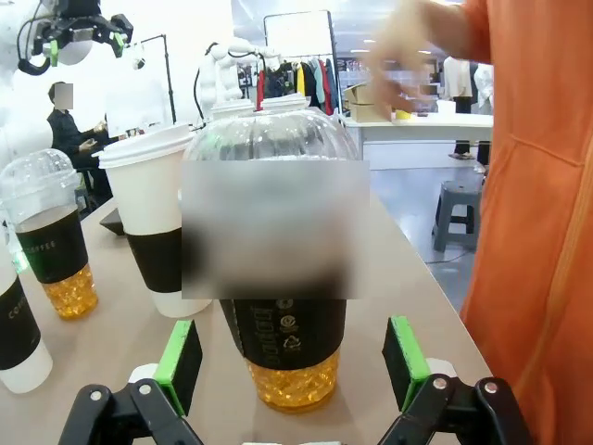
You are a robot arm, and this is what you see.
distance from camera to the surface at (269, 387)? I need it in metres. 0.189 metres
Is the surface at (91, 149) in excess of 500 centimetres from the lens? No
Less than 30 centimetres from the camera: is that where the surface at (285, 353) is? Yes
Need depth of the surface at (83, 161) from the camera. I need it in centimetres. 237.8 centimetres
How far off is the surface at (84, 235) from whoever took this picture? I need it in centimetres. 53.6 centimetres
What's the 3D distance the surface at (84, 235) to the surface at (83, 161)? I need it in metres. 2.381 metres
